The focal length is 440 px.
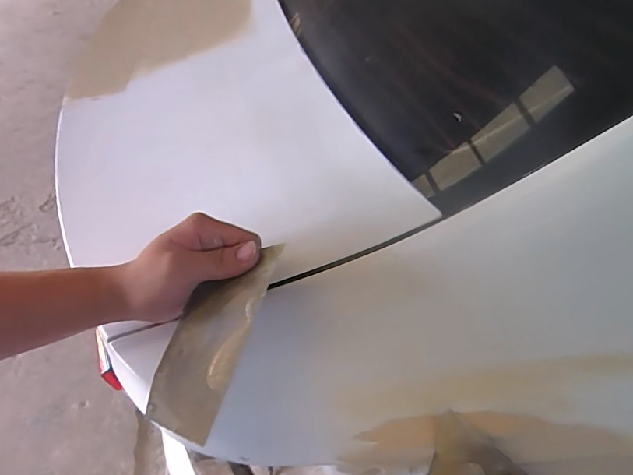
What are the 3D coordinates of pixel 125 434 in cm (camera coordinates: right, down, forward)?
(-60.6, 62.7, 139.4)

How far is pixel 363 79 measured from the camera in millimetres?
522

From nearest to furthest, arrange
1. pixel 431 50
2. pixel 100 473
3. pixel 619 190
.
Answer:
pixel 619 190
pixel 431 50
pixel 100 473

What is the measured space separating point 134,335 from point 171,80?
40.1 cm

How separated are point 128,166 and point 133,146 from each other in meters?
0.028

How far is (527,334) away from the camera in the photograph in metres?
0.337

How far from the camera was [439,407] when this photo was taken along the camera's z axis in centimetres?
33.7

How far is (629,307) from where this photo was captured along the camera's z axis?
335 mm

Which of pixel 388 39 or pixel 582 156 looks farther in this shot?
pixel 388 39

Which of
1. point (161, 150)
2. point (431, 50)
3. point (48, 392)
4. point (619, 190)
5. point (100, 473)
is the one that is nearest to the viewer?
point (619, 190)

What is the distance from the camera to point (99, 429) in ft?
4.655

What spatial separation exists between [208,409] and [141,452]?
1290 millimetres

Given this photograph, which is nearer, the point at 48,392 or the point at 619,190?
the point at 619,190

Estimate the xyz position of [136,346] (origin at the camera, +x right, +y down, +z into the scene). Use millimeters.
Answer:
(-160, 98, 391)

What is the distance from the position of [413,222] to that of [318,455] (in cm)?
20.4

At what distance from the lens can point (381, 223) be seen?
1.268 feet

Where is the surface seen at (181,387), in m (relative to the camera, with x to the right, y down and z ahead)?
(-0.095, 0.106, 0.309)

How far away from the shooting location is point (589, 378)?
33.1cm

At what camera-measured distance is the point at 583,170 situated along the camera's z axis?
33.8cm

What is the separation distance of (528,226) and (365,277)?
0.134 m

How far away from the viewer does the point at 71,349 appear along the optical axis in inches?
61.90

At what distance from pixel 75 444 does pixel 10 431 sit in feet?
0.818

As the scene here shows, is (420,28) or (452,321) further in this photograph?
(420,28)
